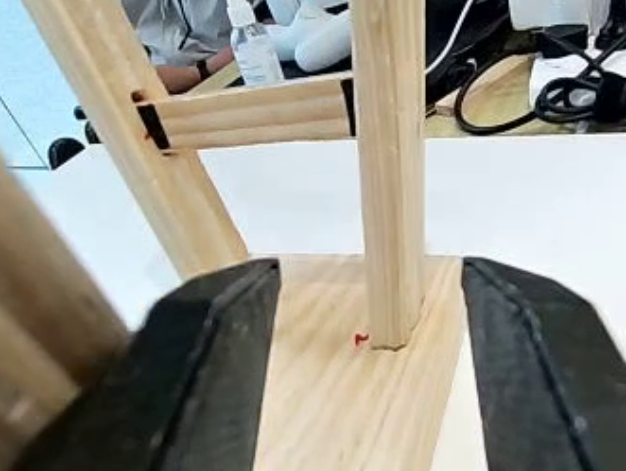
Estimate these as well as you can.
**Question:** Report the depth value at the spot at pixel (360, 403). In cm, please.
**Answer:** 24.4 centimetres.

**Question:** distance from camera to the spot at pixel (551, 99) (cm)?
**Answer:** 41.4 centimetres.

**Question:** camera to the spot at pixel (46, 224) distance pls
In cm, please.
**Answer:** 7.4 centimetres.

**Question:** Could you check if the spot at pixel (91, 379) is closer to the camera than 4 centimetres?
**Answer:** No.

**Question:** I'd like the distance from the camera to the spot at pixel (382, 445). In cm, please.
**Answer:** 22.5 centimetres.

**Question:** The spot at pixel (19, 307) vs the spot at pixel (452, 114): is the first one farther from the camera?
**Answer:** No.

